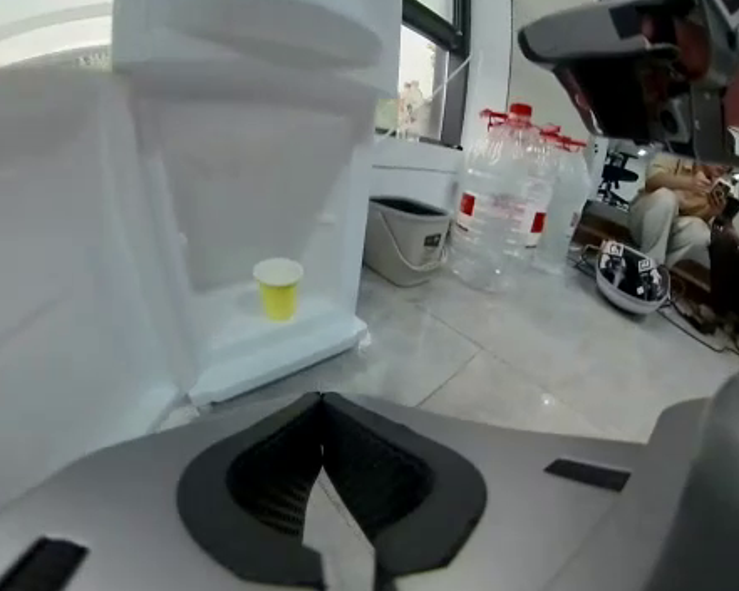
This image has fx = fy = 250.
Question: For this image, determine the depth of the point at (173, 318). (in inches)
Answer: The point at (173, 318) lies at roughly 8.8 in from the camera.

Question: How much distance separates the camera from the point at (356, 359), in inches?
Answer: The z-distance from the camera to the point at (356, 359) is 17.5 in.

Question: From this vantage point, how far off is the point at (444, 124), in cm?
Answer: From the lens, the point at (444, 124) is about 133.0 cm away.

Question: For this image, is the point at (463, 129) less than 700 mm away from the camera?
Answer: no

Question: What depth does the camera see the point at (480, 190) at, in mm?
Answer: The camera is separated from the point at (480, 190) by 645 mm.

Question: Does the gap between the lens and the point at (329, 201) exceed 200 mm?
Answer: yes

